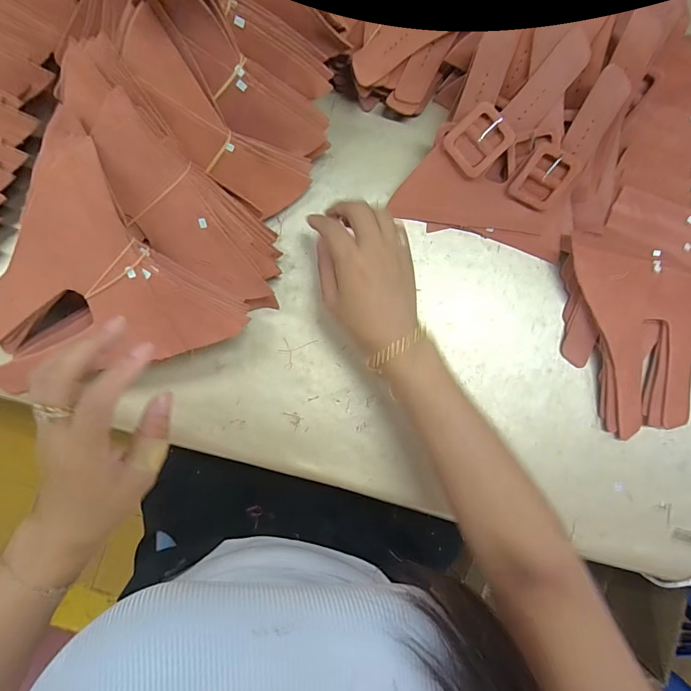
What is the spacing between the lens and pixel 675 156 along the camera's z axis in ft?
1.355

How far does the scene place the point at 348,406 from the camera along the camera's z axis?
41.3 cm

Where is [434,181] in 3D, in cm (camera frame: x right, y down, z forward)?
(8.7, -16.0, 40.9)

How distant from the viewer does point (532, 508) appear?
31.8cm

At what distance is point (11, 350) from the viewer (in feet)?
1.188

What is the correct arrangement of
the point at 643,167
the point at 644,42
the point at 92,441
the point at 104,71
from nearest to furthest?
the point at 92,441 < the point at 104,71 < the point at 644,42 < the point at 643,167

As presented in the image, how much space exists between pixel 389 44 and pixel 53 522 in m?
0.479

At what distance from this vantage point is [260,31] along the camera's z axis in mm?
336

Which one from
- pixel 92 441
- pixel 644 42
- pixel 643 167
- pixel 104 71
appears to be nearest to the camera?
pixel 92 441

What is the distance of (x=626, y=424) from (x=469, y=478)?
214mm

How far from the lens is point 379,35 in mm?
394

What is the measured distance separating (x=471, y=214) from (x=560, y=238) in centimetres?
9.5

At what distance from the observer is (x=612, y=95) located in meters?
0.355

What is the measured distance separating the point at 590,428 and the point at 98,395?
1.442 feet

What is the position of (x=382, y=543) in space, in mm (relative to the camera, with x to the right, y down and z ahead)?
(46, 248, 525)

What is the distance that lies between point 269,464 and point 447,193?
31.6cm

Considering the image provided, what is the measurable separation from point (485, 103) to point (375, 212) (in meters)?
0.148

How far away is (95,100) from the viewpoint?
0.284 m

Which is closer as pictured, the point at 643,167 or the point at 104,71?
the point at 104,71

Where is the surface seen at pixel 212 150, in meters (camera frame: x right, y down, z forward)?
(-0.109, -0.160, 0.344)

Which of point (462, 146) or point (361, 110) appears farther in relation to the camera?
point (361, 110)

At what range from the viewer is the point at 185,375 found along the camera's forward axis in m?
0.395

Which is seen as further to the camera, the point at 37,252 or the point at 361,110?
the point at 361,110
